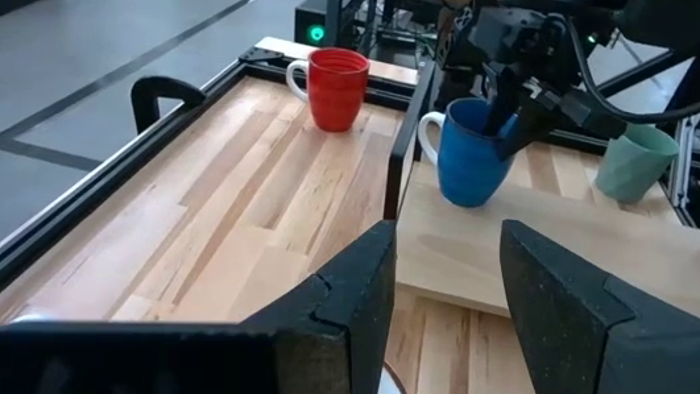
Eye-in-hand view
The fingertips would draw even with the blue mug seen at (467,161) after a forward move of 33.0 centimetres.
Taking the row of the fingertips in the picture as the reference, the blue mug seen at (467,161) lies above it.
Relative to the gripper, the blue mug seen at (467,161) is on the right.
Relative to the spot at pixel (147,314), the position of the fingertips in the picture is higher.
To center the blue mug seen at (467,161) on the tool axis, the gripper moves 4.3 centimetres right and 9.4 centimetres down.
